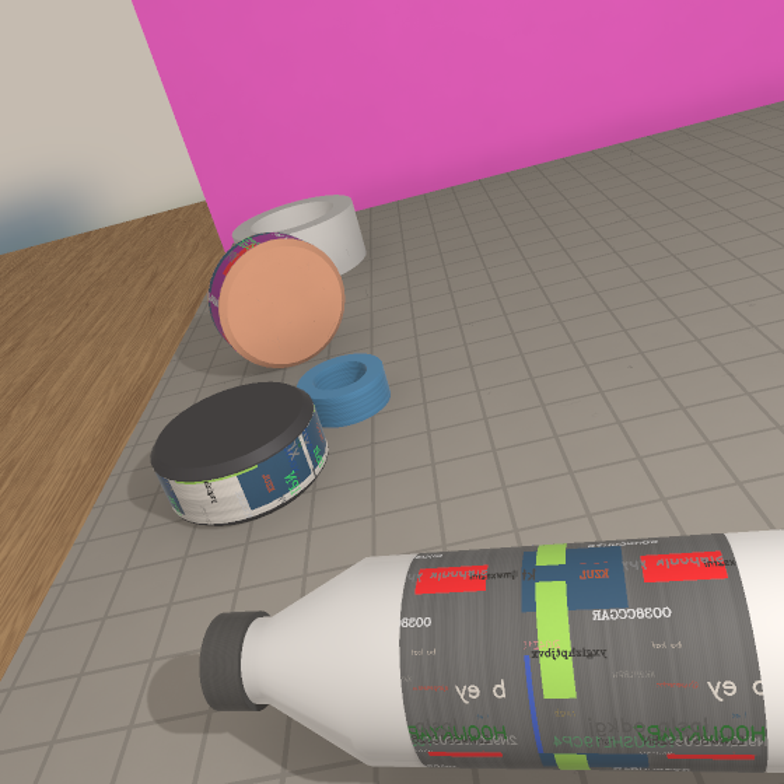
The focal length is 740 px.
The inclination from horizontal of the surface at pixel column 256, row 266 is 89°.
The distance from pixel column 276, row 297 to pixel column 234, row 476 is 164 millimeters.
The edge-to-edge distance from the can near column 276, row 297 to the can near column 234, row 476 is 64 millimeters.
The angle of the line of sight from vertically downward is 62°.
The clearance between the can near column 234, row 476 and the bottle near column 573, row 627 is 97 millimeters.
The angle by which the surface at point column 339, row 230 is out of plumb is 0°.
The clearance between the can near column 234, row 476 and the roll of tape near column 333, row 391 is 7 millimeters.
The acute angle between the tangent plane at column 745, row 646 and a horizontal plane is 39°.
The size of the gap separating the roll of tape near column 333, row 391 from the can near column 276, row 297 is 48 millimeters.
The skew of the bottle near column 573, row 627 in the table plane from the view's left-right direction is 10°.
